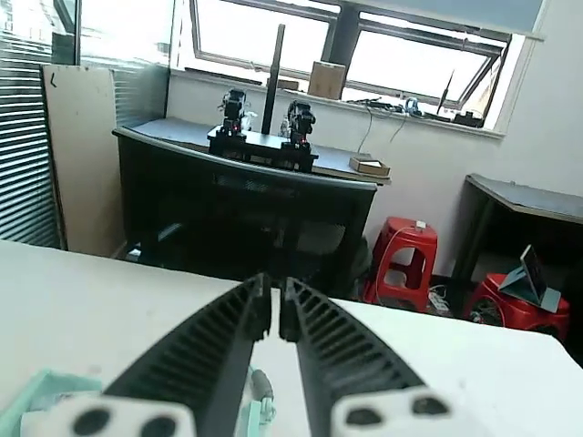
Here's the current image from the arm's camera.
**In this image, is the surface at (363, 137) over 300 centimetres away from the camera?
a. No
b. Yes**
a.

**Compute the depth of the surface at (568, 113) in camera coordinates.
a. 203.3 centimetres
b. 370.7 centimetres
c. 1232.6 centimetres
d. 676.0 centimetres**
a.

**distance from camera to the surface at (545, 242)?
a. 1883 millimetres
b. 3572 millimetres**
a.

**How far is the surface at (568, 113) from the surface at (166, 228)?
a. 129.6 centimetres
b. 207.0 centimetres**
b.

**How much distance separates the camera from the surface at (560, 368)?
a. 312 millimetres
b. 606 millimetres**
b.

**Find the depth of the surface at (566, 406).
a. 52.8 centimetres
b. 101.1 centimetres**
a.

